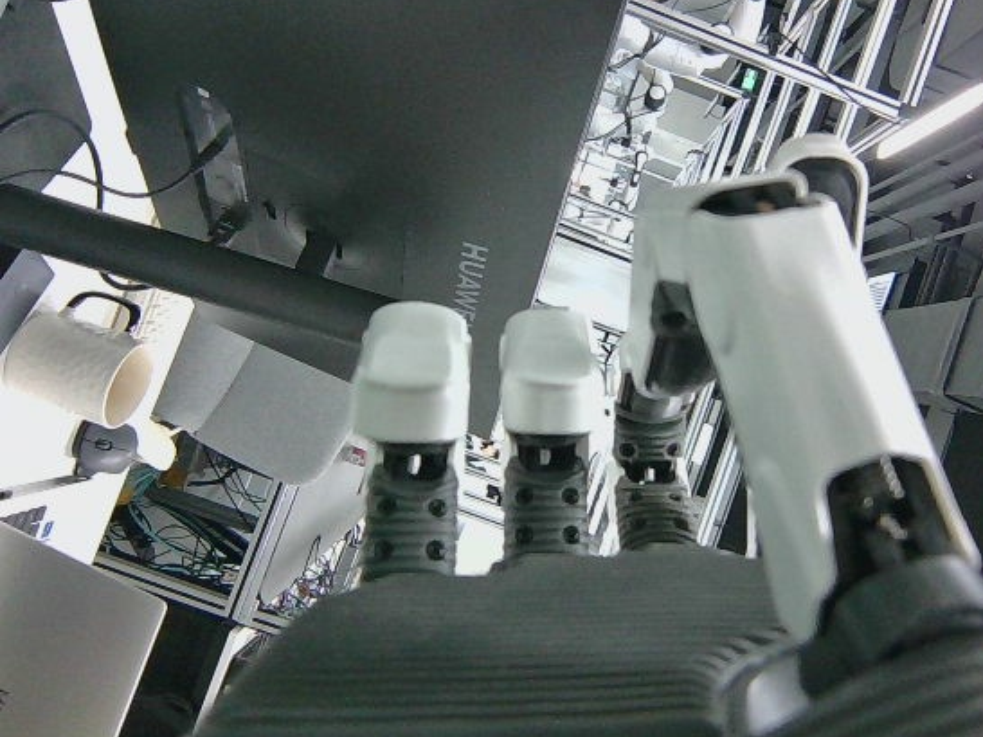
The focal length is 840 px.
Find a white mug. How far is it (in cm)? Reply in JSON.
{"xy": [78, 364], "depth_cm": 72.3}
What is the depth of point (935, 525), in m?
0.085
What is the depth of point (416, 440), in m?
0.167
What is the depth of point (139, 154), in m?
0.615
